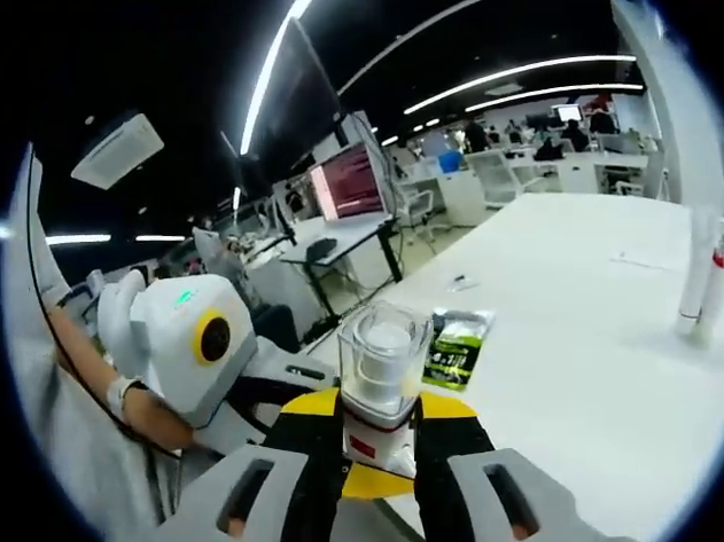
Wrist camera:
1. How far is point 292,429 from me, looking through this camera?
6.6 cm
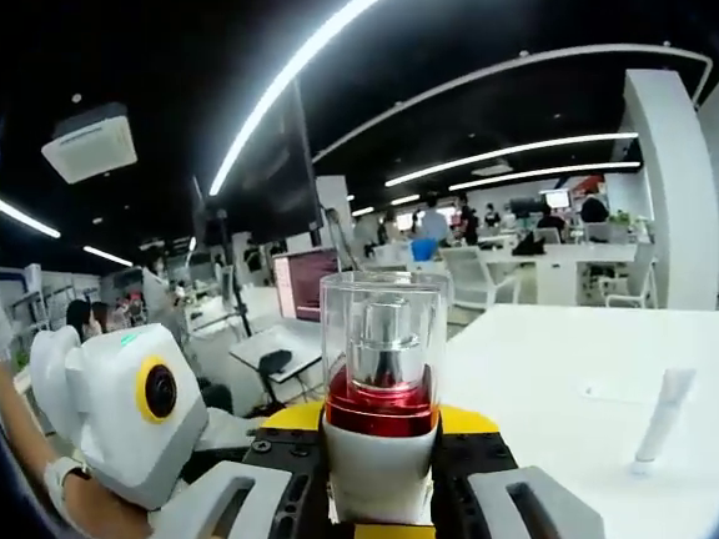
2. How far is point 492,368 from me, looking through this camera?
58.5 cm
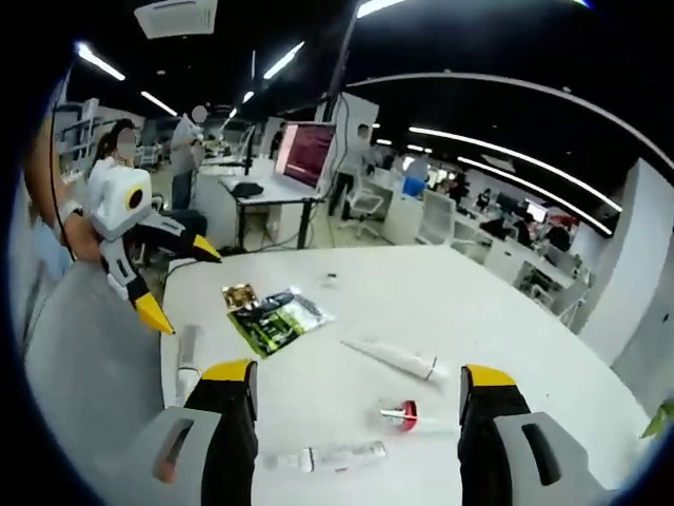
3. How far is point 347,251 from me, looking through this camera?
68.5 cm
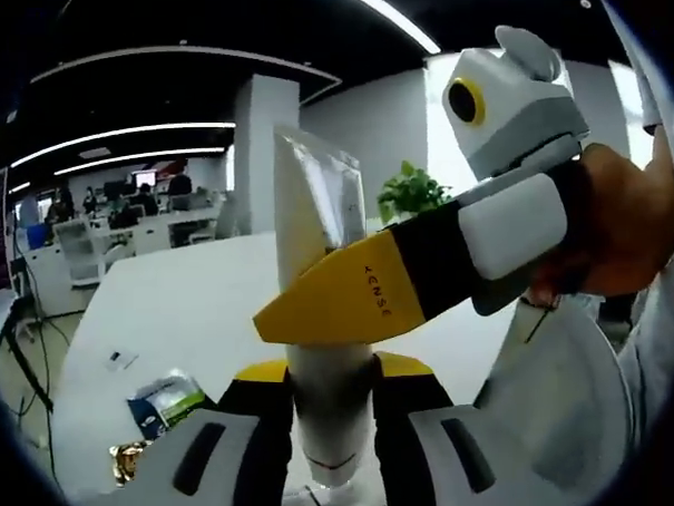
4. How far is point 215,239 from me, looking through this camera?
202.9 cm
